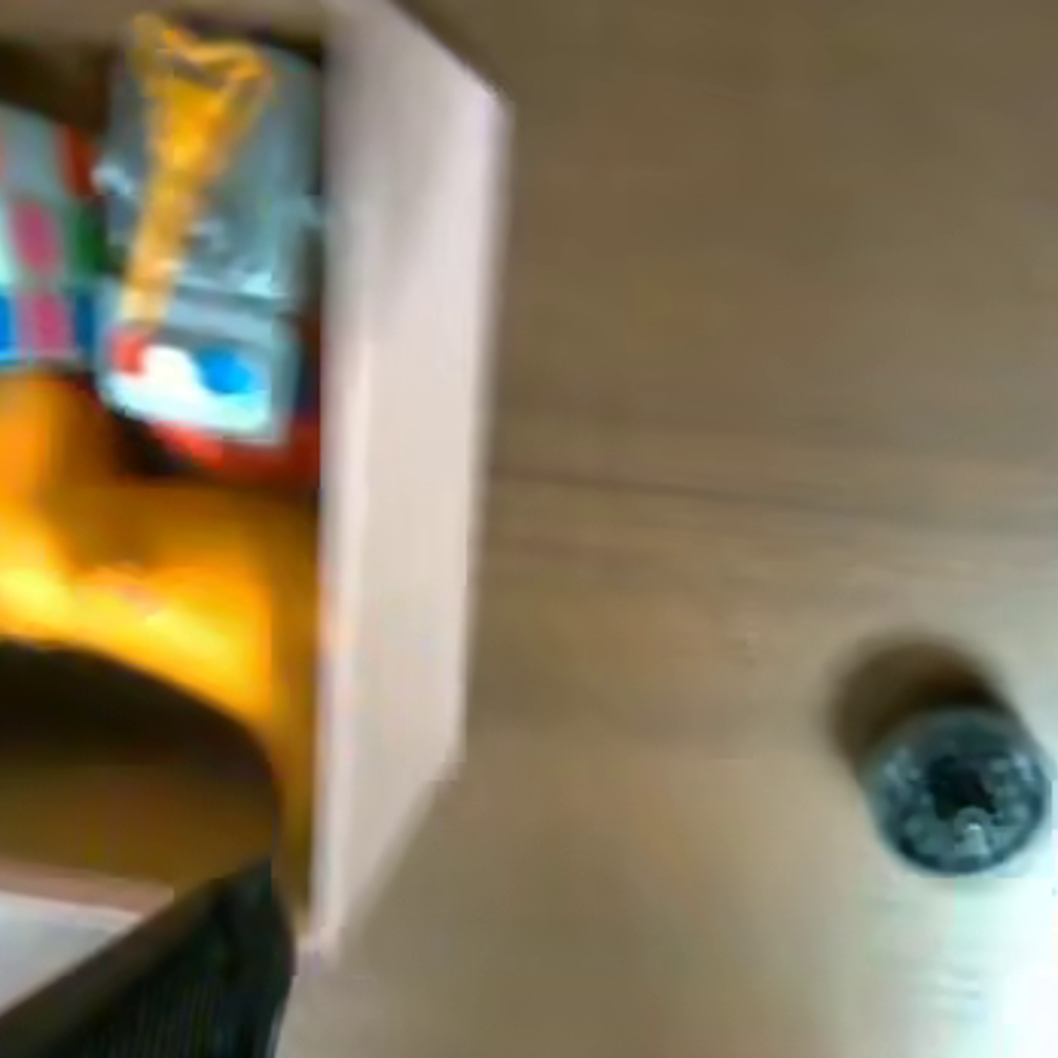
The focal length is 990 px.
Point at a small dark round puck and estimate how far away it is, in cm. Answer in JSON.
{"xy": [955, 772], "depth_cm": 27.0}
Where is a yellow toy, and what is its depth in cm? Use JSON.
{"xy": [41, 550], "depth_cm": 23.4}
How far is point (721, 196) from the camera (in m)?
0.261
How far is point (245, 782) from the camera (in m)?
0.270
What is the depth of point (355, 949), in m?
0.328
